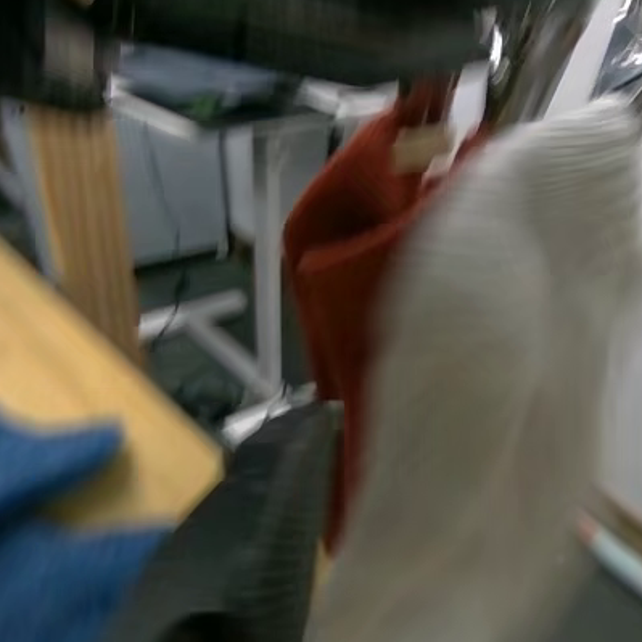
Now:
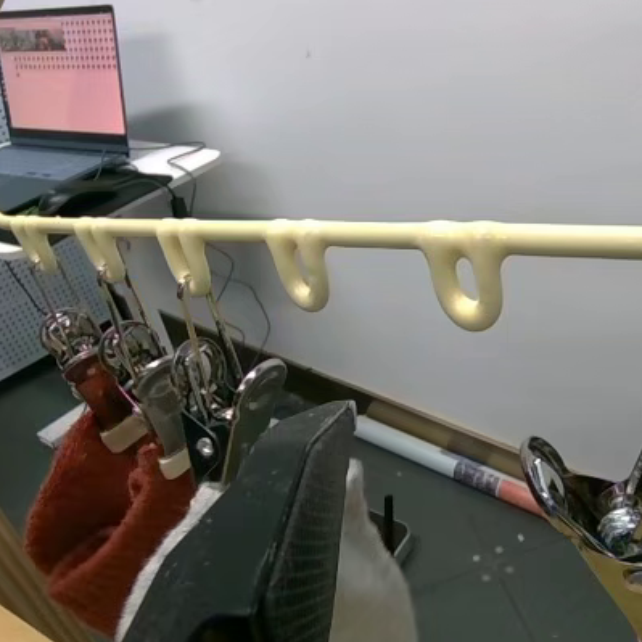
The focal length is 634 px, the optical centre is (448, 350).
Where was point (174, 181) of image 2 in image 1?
[337, 119]
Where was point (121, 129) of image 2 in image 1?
hidden
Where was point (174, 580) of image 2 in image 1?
on the gripper
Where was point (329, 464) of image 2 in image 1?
on the gripper
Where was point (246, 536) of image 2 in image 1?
on the gripper
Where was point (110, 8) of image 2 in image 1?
out of view
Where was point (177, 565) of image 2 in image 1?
on the gripper
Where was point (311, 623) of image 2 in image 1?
on the gripper
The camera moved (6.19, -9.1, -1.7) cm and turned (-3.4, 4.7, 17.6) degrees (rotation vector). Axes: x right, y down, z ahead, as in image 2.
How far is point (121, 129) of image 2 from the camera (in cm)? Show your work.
Match in image 1: hidden, so can't triangulate
Depth by eye ≈ 112.1 cm
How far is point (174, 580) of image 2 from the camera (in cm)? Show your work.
Match in image 1: it moves with the camera, so can't triangulate
Depth by eye ≈ 6.4 cm
